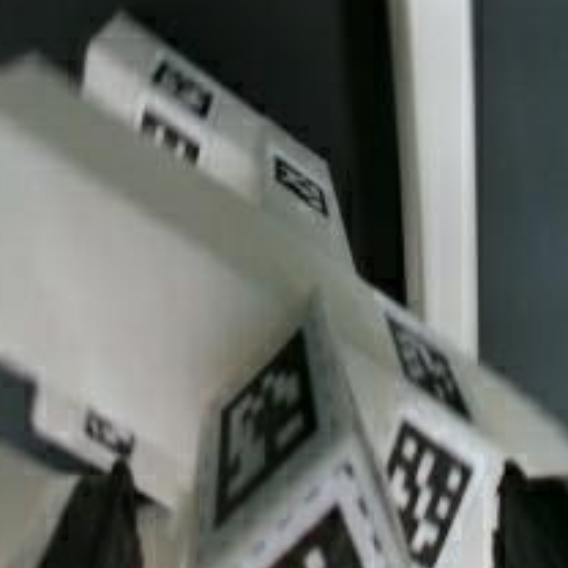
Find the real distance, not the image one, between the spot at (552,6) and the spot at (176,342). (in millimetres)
172 millimetres

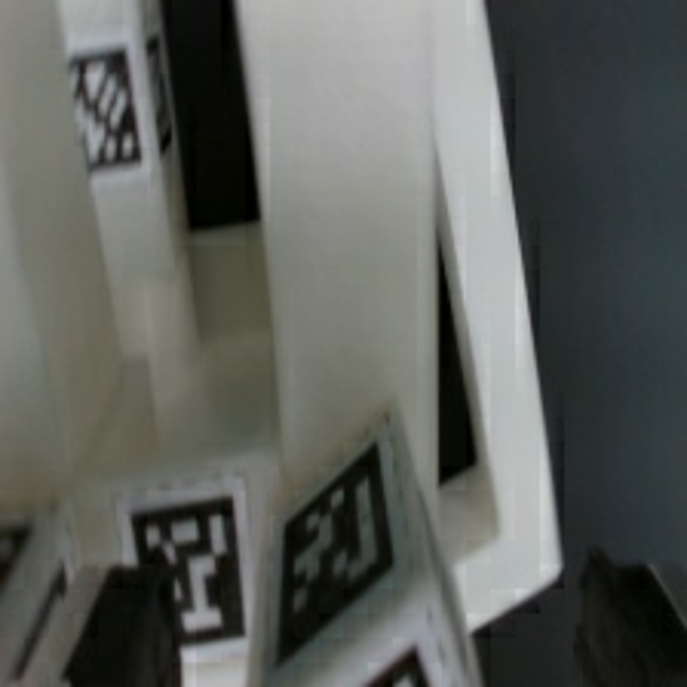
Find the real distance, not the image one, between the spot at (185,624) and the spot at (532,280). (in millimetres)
155 millimetres

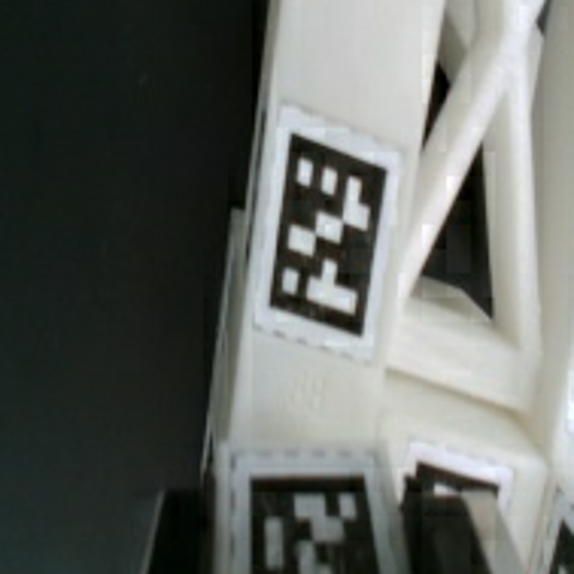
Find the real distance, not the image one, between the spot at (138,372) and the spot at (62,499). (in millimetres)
45 millimetres

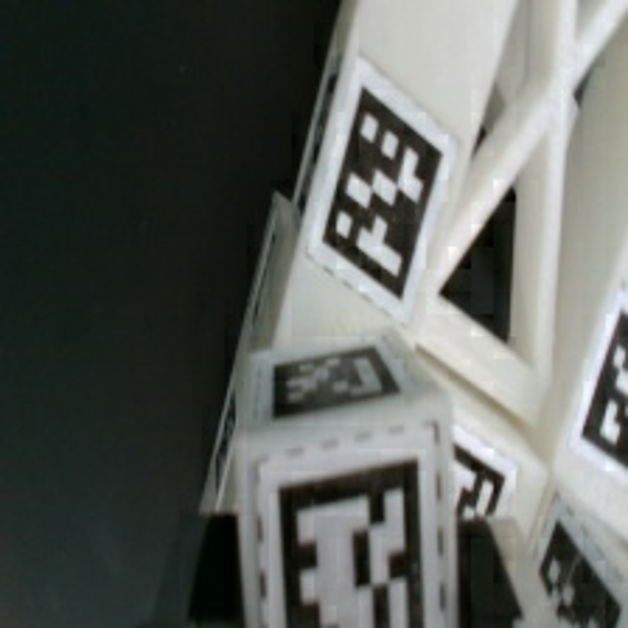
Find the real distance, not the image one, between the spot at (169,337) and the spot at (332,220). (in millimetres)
121 millimetres

